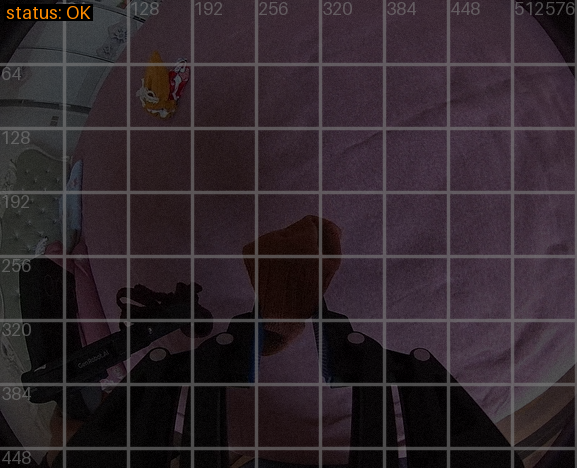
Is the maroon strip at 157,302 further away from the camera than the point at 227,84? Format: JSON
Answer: {"value": false}
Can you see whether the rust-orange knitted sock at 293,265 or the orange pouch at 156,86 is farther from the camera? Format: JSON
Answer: {"value": "orange pouch"}
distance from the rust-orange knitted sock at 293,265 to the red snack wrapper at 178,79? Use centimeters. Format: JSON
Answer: {"value_cm": 38.0}
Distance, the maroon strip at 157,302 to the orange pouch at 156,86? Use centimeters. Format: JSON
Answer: {"value_cm": 33.1}
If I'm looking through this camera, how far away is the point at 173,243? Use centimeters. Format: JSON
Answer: {"value_cm": 30.7}
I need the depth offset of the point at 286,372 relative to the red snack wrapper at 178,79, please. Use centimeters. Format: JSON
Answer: {"value_cm": -4.3}
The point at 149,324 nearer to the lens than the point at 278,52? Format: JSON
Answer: {"value": true}
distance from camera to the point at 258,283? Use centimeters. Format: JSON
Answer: {"value_cm": 9.7}
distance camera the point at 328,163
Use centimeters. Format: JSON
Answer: {"value_cm": 18.7}
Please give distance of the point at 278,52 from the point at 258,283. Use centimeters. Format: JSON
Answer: {"value_cm": 27.5}
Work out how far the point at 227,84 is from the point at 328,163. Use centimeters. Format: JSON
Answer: {"value_cm": 19.7}
